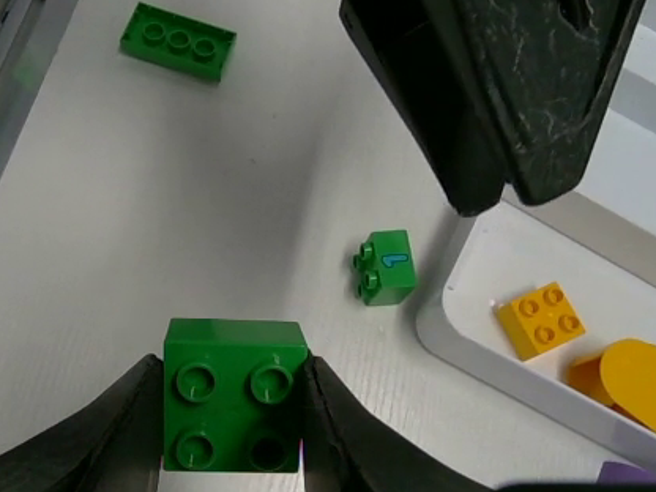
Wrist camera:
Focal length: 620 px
**Question:** Always grabbing the leftmost remaining item in view, which of the yellow lego seen at x=541, y=319 or the green square four-stud lego seen at x=234, y=417 gets picked second?
**Answer:** The yellow lego

**Question:** In the picture, if the yellow lego seen at x=541, y=319 slid a little to the right, would the sideways gap between the yellow lego seen at x=541, y=319 and the green square four-stud lego seen at x=234, y=417 widen?
**Answer:** Yes

